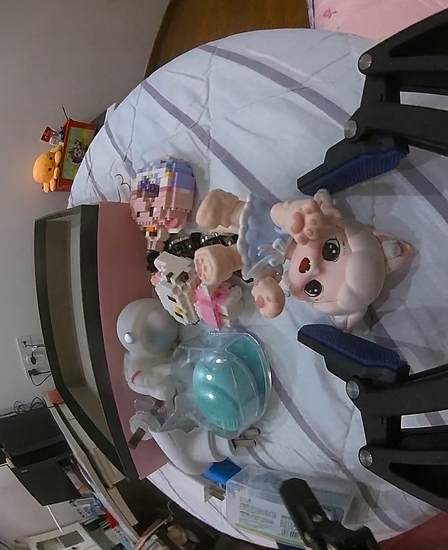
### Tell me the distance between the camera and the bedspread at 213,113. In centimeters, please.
14.0 cm

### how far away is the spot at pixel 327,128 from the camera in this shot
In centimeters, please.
9.8 cm

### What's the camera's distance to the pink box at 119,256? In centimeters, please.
17.2 cm

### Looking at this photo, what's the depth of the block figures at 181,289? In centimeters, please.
13.4 cm

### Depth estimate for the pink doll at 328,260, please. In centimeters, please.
8.5 cm

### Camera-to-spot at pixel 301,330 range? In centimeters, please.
10.4 cm

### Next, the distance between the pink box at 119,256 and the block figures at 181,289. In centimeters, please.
6.7 cm

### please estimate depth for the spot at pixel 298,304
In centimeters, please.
12.2 cm

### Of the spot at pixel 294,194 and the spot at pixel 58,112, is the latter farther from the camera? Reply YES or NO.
YES

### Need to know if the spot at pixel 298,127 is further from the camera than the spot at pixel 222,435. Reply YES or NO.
NO

